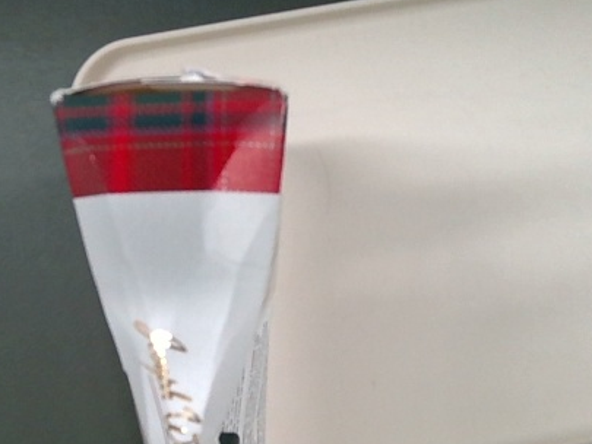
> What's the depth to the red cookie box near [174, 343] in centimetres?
11.4
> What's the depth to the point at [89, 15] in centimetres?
27.6
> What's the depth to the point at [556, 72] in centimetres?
31.3
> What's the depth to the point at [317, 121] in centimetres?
29.9
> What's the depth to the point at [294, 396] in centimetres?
31.8
